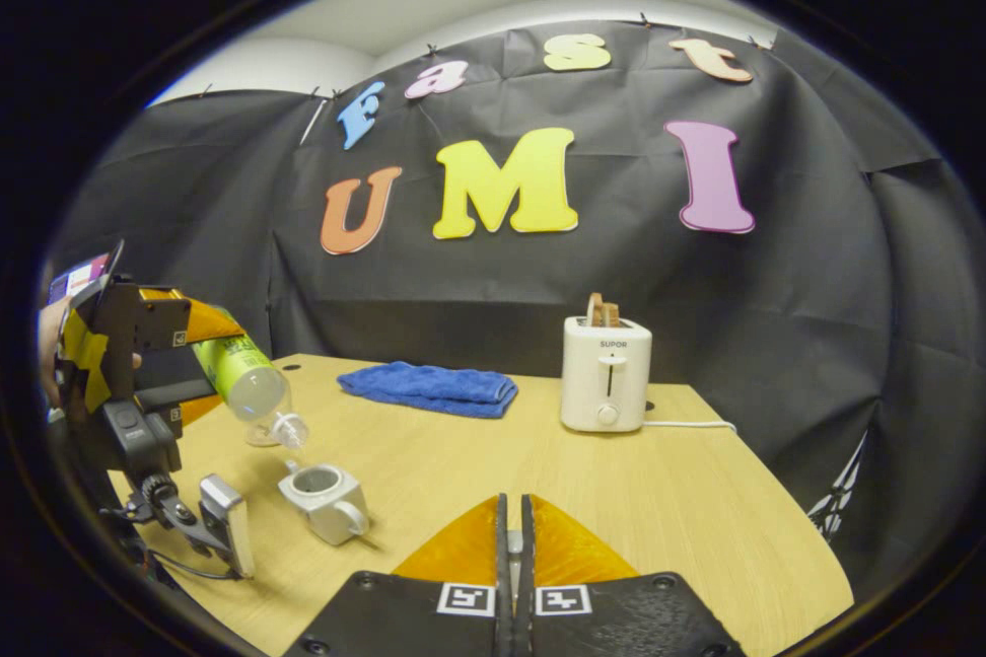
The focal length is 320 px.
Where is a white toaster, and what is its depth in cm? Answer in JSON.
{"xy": [607, 375], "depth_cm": 41.2}
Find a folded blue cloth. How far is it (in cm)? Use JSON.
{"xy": [428, 387], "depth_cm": 56.2}
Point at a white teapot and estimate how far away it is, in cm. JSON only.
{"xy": [325, 501], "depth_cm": 18.0}
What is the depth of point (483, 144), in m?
0.61
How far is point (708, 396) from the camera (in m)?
0.59
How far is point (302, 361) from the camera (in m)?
0.80
